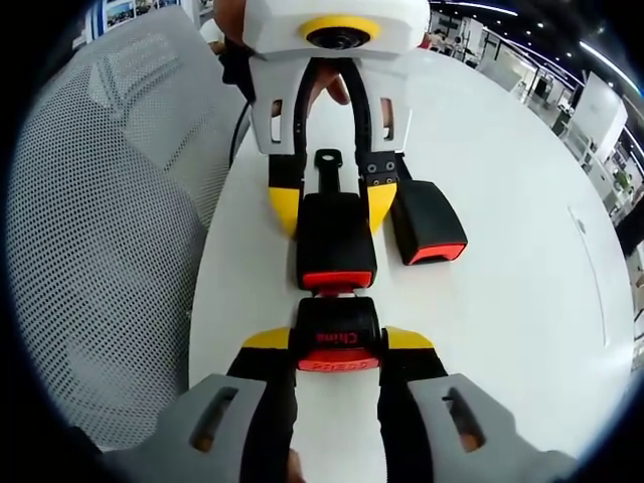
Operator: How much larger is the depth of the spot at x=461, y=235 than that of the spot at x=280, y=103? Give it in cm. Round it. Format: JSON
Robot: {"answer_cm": 4}
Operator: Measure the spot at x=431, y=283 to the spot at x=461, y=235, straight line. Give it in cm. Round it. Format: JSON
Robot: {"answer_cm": 4}
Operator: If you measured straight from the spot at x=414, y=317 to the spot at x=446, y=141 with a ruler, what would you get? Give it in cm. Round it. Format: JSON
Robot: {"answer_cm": 26}
